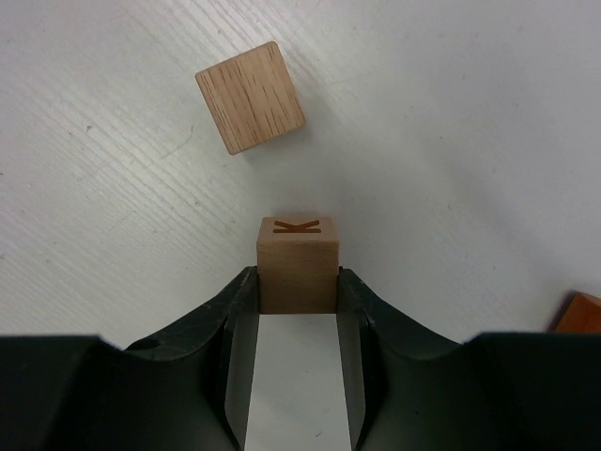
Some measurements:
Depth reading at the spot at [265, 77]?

approximately 12.3 cm

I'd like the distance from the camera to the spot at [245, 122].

approximately 12.7 cm

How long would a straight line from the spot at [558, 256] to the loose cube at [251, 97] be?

approximately 16.6 cm

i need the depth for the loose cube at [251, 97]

approximately 12.5 cm

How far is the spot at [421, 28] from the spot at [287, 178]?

approximately 8.1 cm

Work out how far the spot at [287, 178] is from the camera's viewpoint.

approximately 16.3 cm

